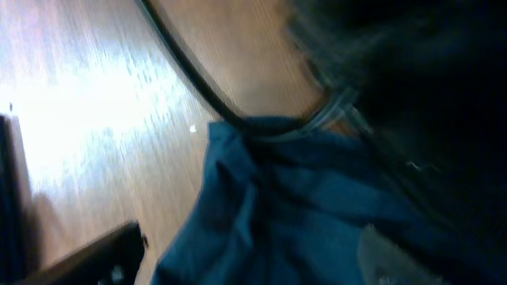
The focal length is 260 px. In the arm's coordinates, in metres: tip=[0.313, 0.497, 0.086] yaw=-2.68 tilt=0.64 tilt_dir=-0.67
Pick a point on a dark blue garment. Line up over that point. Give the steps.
Dark blue garment: at (295, 194)
Spot straight below the gripper: (289, 209)
Gap right in the image ≈ 0.004 m
Gap up in the image ≈ 0.010 m
Image right, in the arm's axes = (cos(yaw), sin(yaw)) = (cos(-2.68), sin(-2.68)) = (-0.895, -0.445)
Image up, in the arm's axes = (-sin(yaw), cos(yaw)) = (0.445, -0.895)
Move = gap right × image right + gap up × image up = 0.004 × (-0.895, -0.445) + 0.010 × (0.445, -0.895) = (0.001, -0.011) m
New position = tip + move = (0.313, 0.497) + (0.001, -0.011) = (0.314, 0.486) m
Distance to move = √(0.001² + (-0.011)²) = 0.011 m
Already lined up (within 0.02 m)? 0.011 < 0.02, so yes
